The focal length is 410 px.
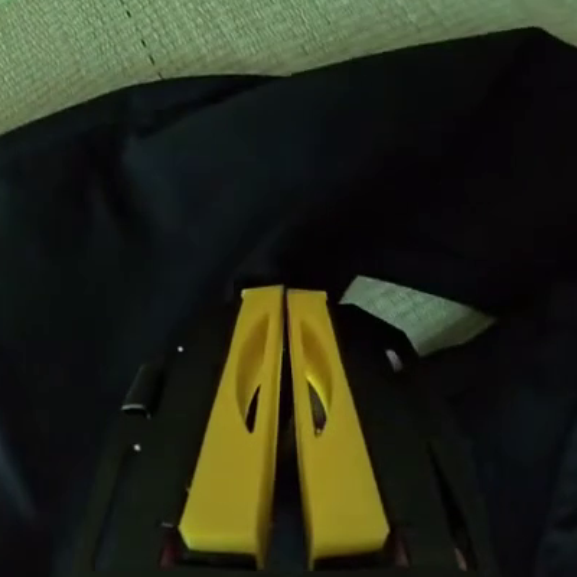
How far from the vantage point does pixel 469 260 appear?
0.20 meters

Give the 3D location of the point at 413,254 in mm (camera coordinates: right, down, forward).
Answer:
(65, -18, 206)

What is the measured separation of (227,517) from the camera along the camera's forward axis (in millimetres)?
62

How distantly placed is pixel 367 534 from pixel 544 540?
8.24 inches

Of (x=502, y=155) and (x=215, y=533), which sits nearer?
(x=215, y=533)

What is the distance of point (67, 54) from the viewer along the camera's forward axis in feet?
0.69

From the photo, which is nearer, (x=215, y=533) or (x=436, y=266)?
(x=215, y=533)

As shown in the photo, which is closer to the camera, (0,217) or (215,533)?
(215,533)

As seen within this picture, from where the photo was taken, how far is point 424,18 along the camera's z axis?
206 mm

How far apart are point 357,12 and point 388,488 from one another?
24.5cm

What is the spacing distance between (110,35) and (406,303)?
0.24 meters

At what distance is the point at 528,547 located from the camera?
0.18 meters

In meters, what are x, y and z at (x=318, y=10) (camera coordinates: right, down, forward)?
(0.017, -0.164, 0.208)

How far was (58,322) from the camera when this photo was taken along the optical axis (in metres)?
0.20

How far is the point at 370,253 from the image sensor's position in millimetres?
206

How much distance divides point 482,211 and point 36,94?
27.6 cm

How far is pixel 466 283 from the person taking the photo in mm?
206

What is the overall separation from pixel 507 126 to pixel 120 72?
22.8 centimetres

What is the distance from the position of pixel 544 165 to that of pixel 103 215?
25.2cm

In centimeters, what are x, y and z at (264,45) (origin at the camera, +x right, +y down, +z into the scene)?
(-1.3, -13.8, 20.8)

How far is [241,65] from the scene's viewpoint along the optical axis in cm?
20.8
